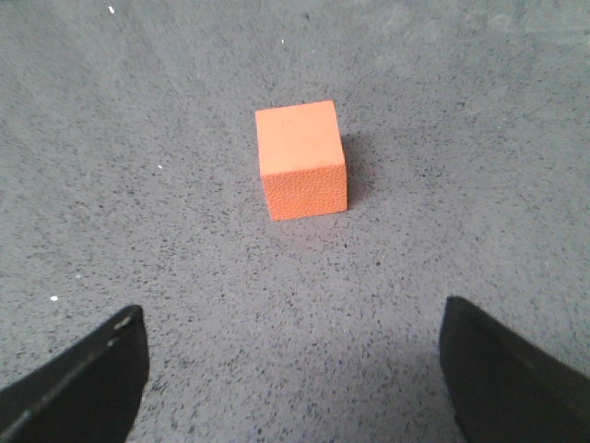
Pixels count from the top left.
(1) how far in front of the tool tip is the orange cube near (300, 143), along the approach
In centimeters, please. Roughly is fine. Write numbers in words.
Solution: Twenty-one centimetres.
